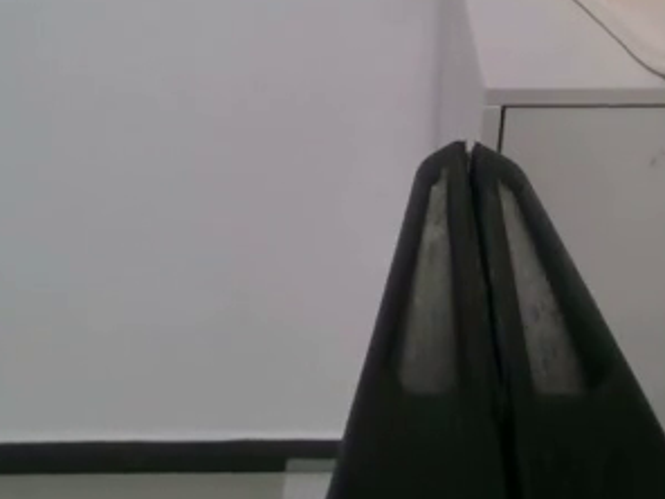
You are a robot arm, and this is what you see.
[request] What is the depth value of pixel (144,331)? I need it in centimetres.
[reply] Roughly 97.7 cm from the viewpoint.
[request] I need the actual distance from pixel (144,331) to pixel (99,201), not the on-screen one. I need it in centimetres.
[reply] Best guess: 20.9 cm.
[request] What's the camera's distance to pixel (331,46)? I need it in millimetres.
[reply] 712 mm, roughly.
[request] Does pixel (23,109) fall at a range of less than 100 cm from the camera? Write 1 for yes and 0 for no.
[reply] 1
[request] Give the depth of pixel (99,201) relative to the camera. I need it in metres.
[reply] About 0.843 m from the camera.
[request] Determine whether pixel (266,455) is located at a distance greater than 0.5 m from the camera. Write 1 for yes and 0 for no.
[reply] 1
